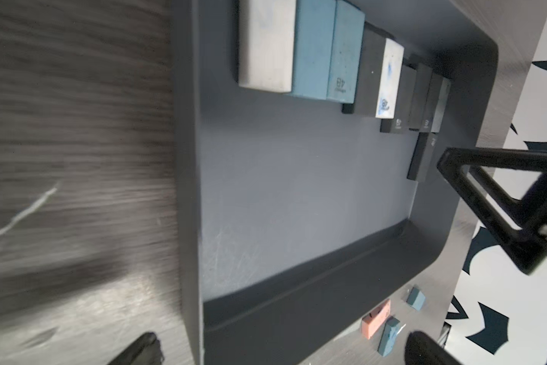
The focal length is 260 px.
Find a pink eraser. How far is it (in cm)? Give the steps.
Location: (379, 319)
Edge pixels: (362, 333), (390, 301)
Apparent size = sqrt((390 - 362)^2 + (333 - 301)^2) = 43 px
Real size: about 4.9 cm
Depth = focal length * real size / apparent size = 260 * 4.9 / 43 = 29.6 cm
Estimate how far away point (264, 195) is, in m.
0.145
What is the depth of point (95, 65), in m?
0.085
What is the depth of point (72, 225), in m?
0.093
